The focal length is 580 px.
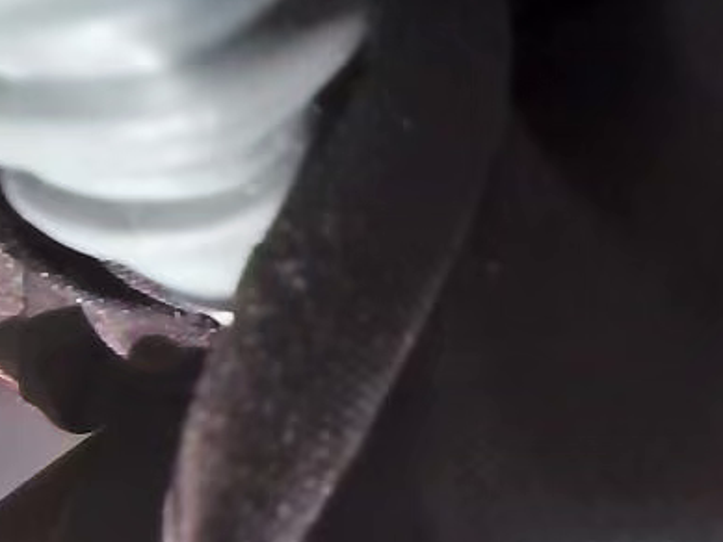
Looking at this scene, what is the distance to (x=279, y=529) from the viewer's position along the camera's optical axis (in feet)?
0.173

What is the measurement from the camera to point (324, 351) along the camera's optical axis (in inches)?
2.13

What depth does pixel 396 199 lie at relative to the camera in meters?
0.057

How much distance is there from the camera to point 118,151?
0.057 metres

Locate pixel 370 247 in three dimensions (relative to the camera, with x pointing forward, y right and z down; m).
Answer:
(0.056, 0.001, -0.002)

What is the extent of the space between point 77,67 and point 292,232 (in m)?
0.022

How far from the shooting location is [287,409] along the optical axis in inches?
2.11

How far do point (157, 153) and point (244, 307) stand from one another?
1.6 cm

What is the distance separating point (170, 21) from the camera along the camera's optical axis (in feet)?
0.162

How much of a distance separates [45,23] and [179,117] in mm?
11

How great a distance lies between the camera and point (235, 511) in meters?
0.053

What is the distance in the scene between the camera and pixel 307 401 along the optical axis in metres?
0.054

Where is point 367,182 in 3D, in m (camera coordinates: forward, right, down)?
(0.057, 0.001, -0.009)

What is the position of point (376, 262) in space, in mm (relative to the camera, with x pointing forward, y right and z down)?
(56, 1, -1)

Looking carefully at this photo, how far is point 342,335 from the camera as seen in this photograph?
0.054 m
